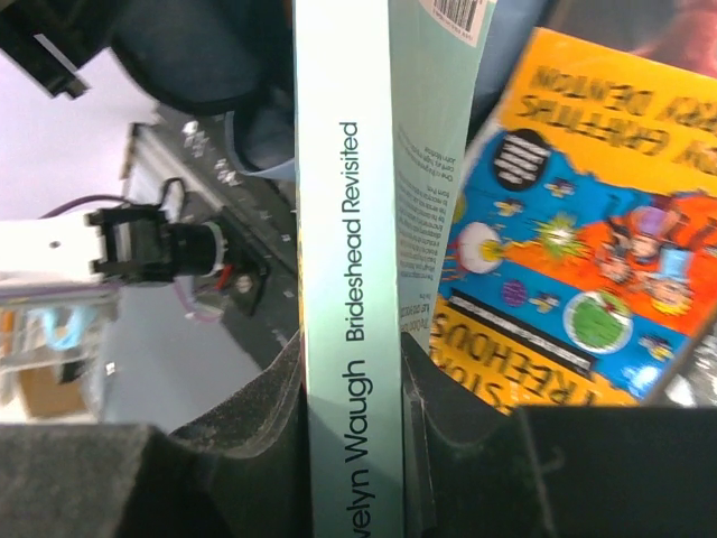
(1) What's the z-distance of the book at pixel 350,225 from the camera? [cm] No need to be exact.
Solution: 10cm
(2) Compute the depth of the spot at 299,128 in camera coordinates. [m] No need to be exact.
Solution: 0.10m
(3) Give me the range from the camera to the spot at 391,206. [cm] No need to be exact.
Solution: 10cm
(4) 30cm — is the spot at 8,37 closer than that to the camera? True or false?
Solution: true
